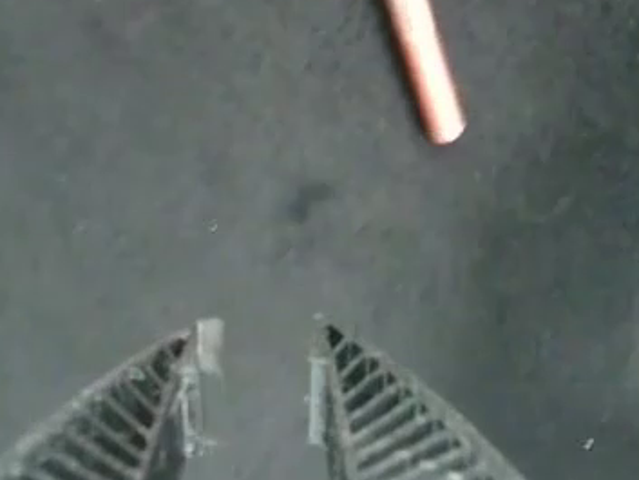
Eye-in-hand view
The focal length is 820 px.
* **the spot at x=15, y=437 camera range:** 8.5 in
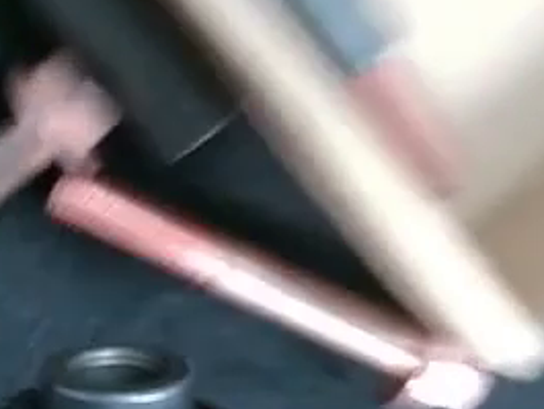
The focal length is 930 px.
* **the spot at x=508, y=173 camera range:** 7.1 in
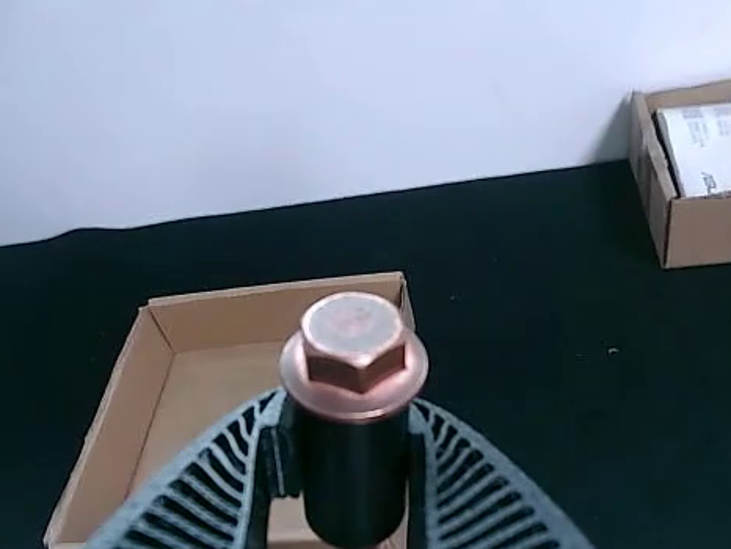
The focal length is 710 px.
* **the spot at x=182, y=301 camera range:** 16.4 in
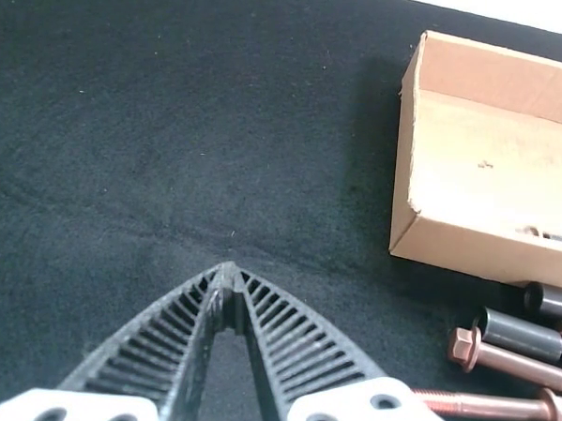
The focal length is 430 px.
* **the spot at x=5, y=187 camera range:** 8.9 in
